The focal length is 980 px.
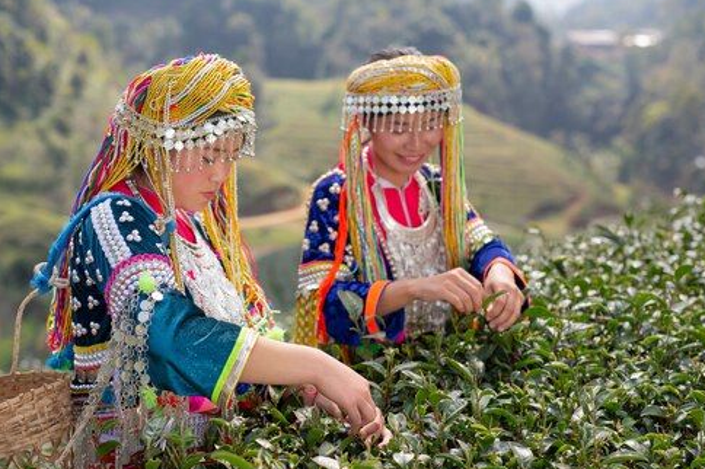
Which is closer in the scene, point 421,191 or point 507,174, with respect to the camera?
point 421,191

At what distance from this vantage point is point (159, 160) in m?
1.84

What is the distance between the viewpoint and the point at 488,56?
5166 centimetres

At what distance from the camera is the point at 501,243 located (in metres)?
2.61

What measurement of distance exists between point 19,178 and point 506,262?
30369 millimetres

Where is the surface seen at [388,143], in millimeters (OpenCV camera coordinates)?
(91, -232, 2510)

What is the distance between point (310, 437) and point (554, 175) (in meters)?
42.8

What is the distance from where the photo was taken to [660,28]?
70.9m

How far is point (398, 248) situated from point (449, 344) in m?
0.48

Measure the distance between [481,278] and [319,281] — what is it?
1.35 feet

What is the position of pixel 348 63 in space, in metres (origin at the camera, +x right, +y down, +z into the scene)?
(-0.20, -9.57, 54.91)

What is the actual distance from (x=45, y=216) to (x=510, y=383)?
27.9 meters

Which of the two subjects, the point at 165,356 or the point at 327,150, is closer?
the point at 165,356

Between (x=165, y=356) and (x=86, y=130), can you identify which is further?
(x=86, y=130)

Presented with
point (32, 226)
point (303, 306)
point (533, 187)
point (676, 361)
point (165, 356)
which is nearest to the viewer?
point (165, 356)

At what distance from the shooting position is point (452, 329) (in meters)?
2.36

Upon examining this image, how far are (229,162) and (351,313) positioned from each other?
468mm

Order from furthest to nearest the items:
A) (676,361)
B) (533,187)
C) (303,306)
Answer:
(533,187) → (303,306) → (676,361)

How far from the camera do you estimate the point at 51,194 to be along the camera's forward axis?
103ft

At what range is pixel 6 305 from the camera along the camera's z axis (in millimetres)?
24763

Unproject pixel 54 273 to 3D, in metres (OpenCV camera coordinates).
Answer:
(-0.58, 0.08, 1.91)

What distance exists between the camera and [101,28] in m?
48.5

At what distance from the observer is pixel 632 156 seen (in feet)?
148
